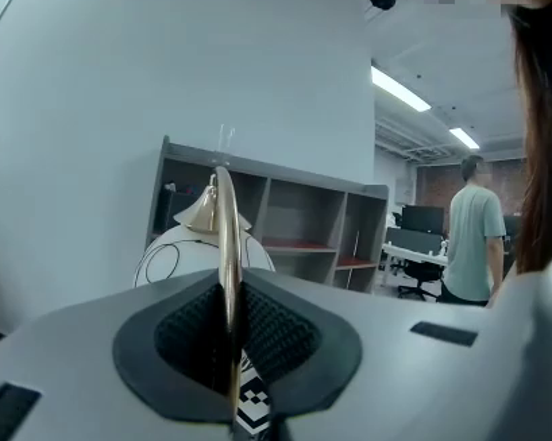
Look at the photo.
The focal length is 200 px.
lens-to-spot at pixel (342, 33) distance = 80.9 centimetres
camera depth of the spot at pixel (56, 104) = 35.7 centimetres
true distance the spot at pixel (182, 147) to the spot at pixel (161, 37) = 45.8 centimetres
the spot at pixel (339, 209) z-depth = 74.6 centimetres
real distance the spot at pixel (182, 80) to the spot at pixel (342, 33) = 91.1 centimetres
